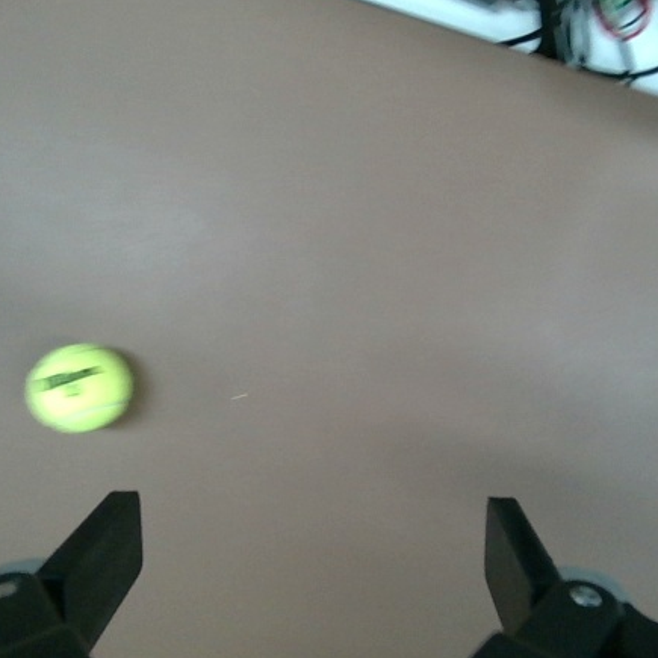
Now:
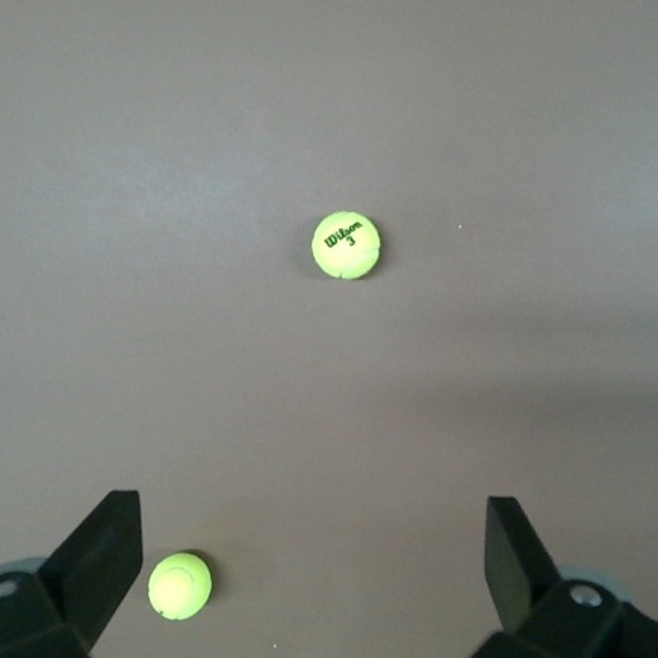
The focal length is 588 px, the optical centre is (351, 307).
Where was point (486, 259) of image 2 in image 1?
[261, 444]
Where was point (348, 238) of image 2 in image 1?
[76, 385]
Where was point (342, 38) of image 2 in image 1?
[157, 134]
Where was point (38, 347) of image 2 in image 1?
out of view
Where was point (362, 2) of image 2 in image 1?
[192, 99]
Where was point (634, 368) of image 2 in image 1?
[409, 623]
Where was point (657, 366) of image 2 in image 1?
[436, 627]
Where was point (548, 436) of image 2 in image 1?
out of view
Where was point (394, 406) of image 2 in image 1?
hidden
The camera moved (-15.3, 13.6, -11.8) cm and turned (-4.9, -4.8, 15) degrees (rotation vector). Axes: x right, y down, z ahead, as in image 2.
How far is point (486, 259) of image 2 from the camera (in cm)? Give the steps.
Match in image 1: (261, 444)
Lens distortion: small
Without the rotation = (261, 444) rotated by (4.9, 4.8, -15) degrees = (342, 403)
Shift in x = 342 - 486 = -144 px
Pixels from centre = 342 - 351 = -9 px
Depth = (focal length · move right - pixels from centre · move ahead) / shift = (588 · (-15.3) - (-9) · (-11.8)) / (-144) = (-8996.4 - 106.2) / (-144) = -9102.6 / (-144) = 63.2 cm
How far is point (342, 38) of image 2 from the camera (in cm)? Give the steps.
Match in image 1: (157, 134)
Lens distortion: small
Without the rotation = (157, 134) rotated by (4.9, 4.8, -15) degrees = (161, 134)
Shift in x = 161 - 342 = -181 px
Pixels from centre = 161 - 351 = -190 px
Depth = (focal length · move right - pixels from centre · move ahead) / shift = (588 · (-15.3) - (-190) · (-11.8)) / (-181) = (-8996.4 - 2242) / (-181) = -11238.4 / (-181) = 62.1 cm
